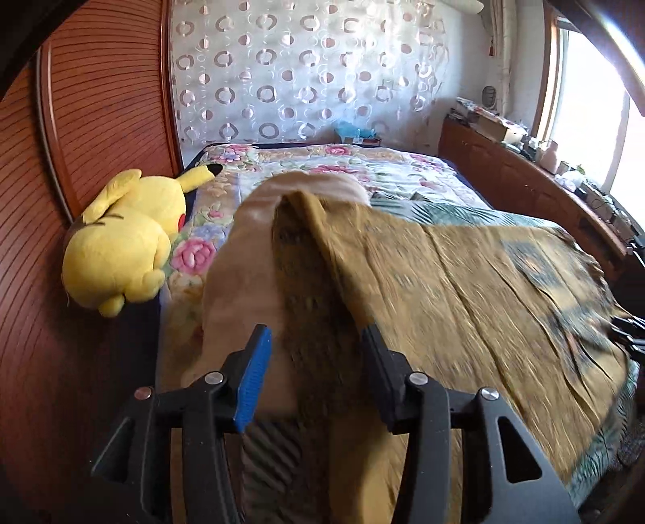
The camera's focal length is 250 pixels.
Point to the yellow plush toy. column 124, row 241
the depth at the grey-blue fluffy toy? I can't spot any grey-blue fluffy toy.
